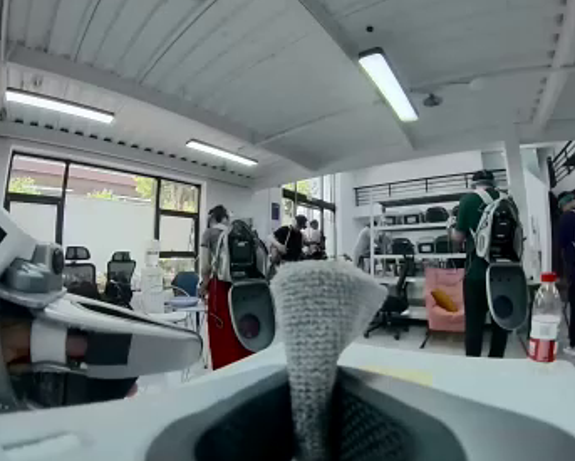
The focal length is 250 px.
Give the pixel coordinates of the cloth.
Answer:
(317, 351)

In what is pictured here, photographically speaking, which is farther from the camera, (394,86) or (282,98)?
(282,98)

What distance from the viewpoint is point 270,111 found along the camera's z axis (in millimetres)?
2990

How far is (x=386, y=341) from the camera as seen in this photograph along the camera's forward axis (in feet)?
8.940

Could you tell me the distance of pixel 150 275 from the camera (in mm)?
3764

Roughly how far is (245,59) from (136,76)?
3.837ft

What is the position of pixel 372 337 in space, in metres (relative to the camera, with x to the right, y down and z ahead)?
(1.066, 1.364, 2.912)

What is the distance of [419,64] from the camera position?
2.011 meters

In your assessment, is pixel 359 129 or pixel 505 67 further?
pixel 359 129

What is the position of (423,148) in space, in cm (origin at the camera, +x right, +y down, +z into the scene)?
(214.2, -133.8, 358.6)

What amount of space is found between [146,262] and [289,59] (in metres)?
3.603

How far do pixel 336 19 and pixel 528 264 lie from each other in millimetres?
3717

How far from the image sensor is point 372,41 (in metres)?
1.833

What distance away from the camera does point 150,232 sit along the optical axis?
4.313 m

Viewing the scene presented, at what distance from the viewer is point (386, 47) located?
188.2cm

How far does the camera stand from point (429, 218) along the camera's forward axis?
127.74 inches

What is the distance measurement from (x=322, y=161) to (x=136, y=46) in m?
3.369

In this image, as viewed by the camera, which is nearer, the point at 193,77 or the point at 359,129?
the point at 193,77
